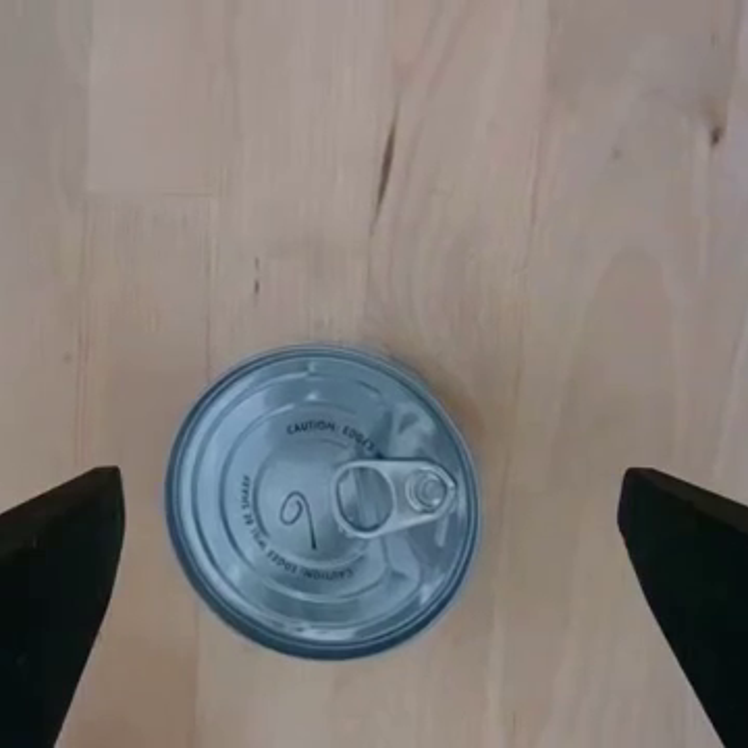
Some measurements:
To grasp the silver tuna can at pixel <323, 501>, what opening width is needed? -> 3.2 inches
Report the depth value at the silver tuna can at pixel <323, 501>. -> 6.8 inches
